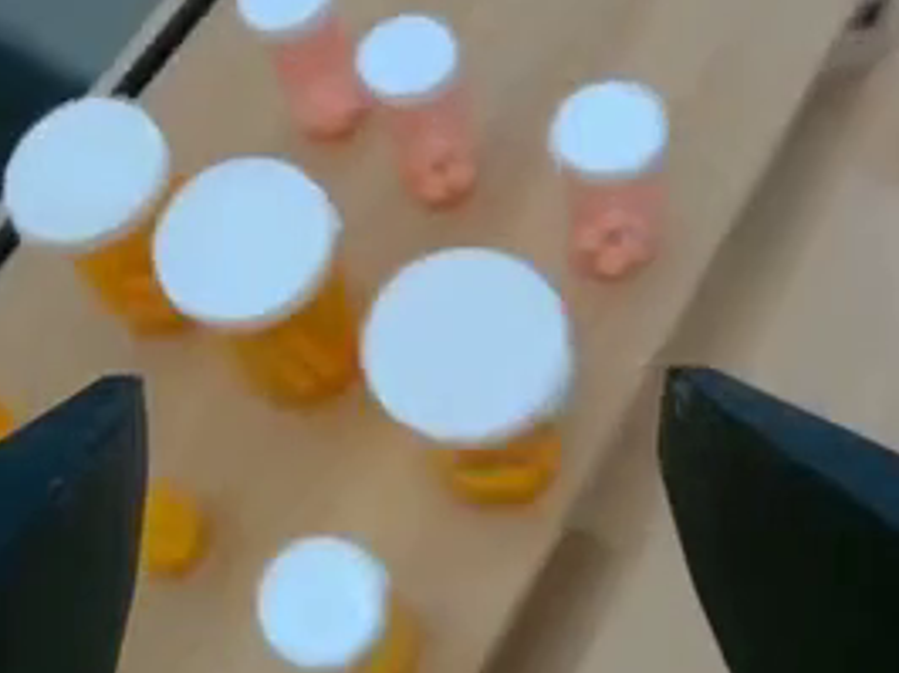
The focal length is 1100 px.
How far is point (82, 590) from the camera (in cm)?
8.5
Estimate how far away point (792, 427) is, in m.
0.09
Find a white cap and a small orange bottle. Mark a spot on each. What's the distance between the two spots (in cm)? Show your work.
White cap: at (468, 356), depth ≈ 24.1 cm
Small orange bottle: at (603, 136), depth ≈ 26.6 cm
Gap across the image ≈ 6.2 cm
Depth gap = 26.6 - 24.1 = 2.5 cm
Distance = √(gap across the image² + depth gap²) = √(6.2² + 2.5²) = 6.7 cm
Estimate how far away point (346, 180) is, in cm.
35.1
